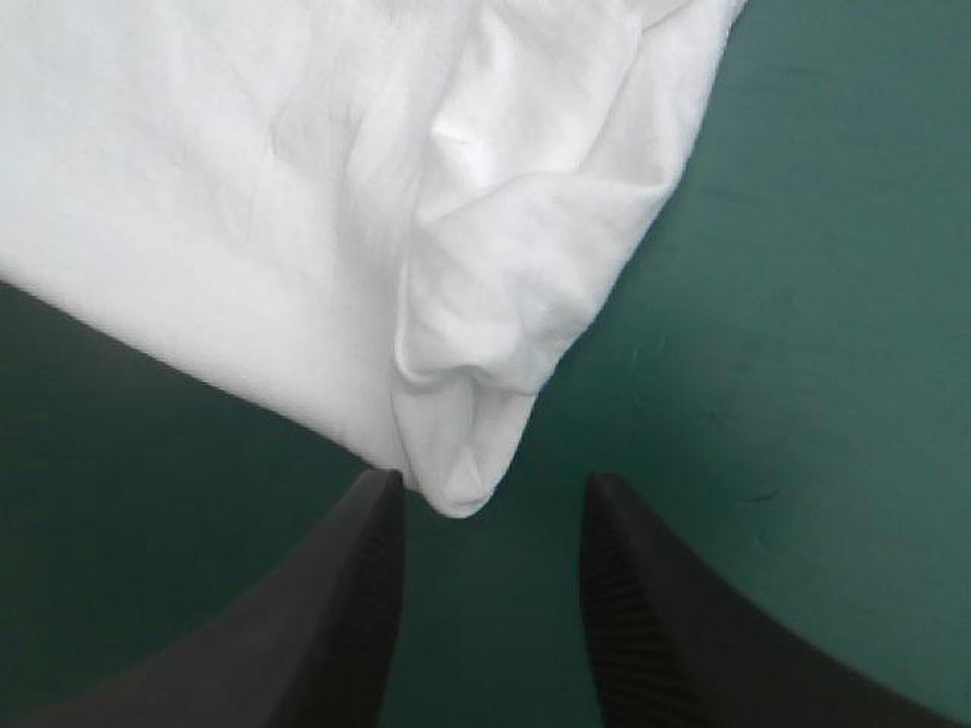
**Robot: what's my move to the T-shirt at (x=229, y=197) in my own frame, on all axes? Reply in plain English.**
The end effector reaches the T-shirt at (x=229, y=197) with its fingertips after moving 2.7in to the left, 1.4in up and 3.8in forward.

